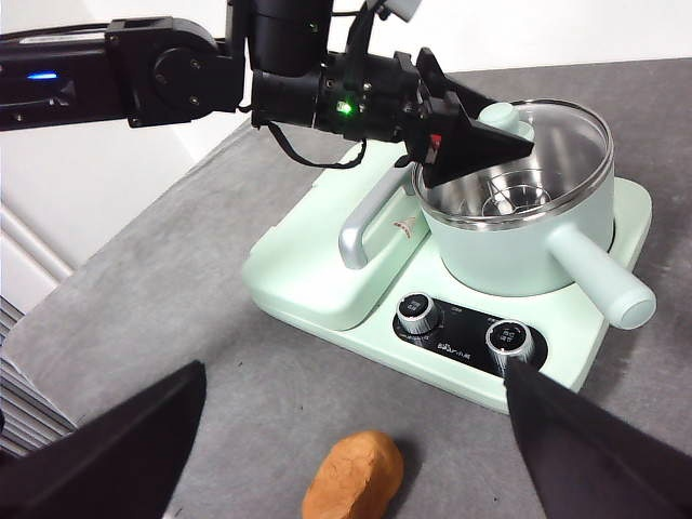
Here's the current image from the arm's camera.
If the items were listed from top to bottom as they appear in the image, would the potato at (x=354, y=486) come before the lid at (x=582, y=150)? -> no
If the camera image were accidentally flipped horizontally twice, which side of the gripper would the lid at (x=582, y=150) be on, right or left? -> right
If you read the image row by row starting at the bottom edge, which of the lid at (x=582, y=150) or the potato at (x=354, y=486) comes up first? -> the potato
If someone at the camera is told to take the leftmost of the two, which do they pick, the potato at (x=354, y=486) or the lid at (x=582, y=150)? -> the potato
